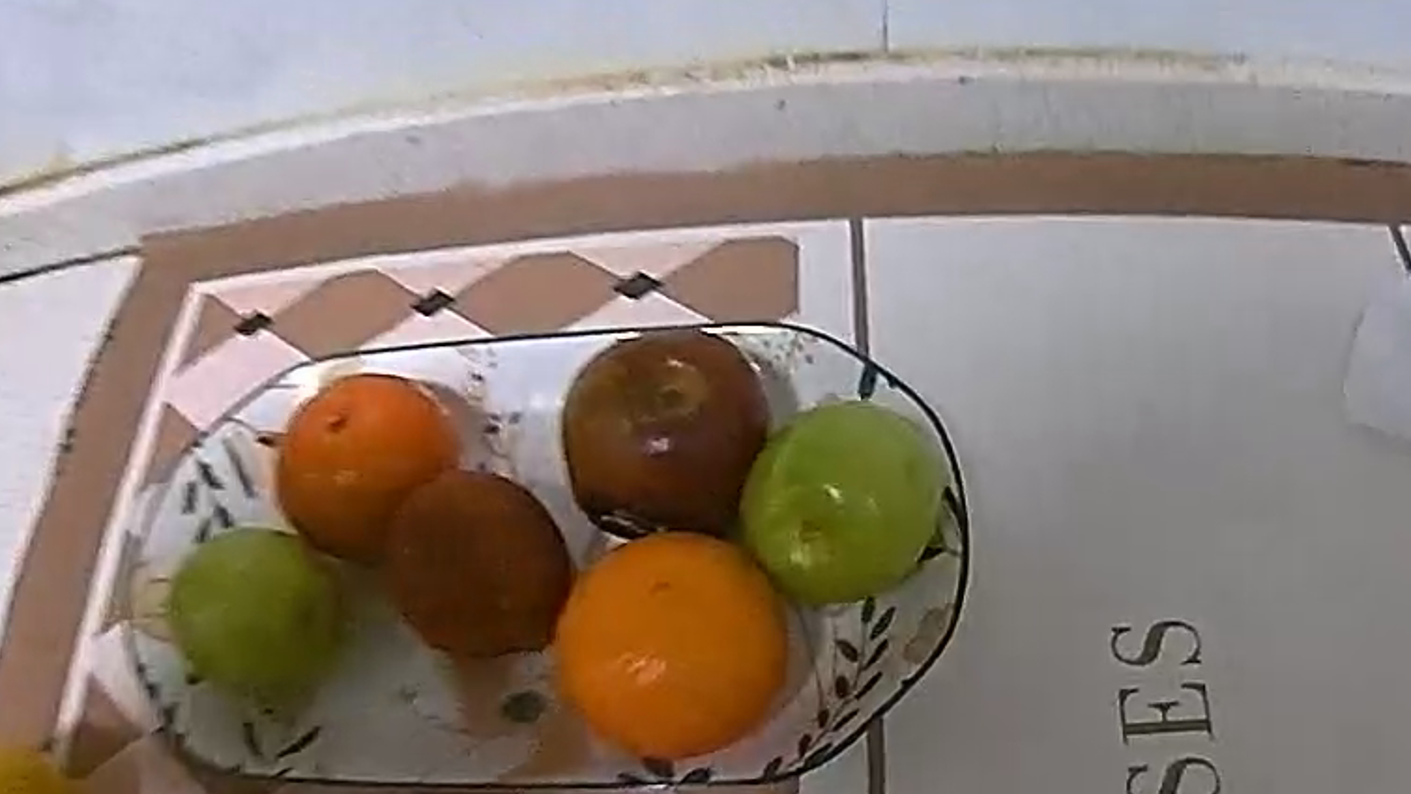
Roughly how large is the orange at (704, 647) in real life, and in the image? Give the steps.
Physical size ≈ 6.2 cm
Opposite edges: (554, 647), (786, 647)
Size in pixels = 786 - 554 = 232 px
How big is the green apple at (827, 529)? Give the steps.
Physical size ≈ 5.8 cm
Opposite edges: (793, 599), (888, 410)
Size in pixels = √((888 - 793)² + (599 - 410)²) = 212 px
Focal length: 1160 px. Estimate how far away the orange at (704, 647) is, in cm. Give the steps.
Distance from the camera = focal length × physical size / size in pixels = 1160 × 6.2 / 232 = 31.0 cm
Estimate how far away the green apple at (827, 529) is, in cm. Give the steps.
Distance from the camera = focal length × physical size / size in pixels = 1160 × 5.8 / 212 = 31.7 cm
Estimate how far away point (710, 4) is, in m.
0.40
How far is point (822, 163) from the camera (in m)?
0.45
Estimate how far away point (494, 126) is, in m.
0.43
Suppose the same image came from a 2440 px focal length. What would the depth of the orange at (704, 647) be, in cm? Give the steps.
Distance from the camera = focal length × physical size / size in pixels = 2440 × 6.2 / 232 = 65.2 cm
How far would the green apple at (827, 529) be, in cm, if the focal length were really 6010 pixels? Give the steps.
Distance from the camera = focal length × physical size / size in pixels = 6010 × 5.8 / 212 = 164.4 cm
